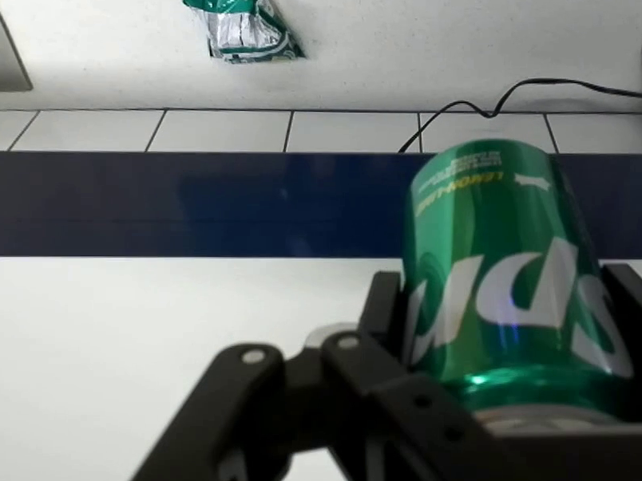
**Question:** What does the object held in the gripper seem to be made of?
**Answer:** It seems to be made of thin, shiny metal, probably aluminium.

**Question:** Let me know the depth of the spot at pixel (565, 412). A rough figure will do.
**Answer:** Roughly 11 centimeters from the viewpoint.

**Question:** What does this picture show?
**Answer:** A black gripper holds an upside-down green soda can above a white surface, with a dark blue strip, a row of white tiles, a black cable and a crumpled green and silver packet beyond it.

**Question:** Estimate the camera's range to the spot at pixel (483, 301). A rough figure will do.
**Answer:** Depth: 13 centimeters.

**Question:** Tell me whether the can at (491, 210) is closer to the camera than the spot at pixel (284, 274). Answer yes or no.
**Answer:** Yes

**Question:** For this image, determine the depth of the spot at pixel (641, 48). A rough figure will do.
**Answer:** About 81 centimeters from the camera.

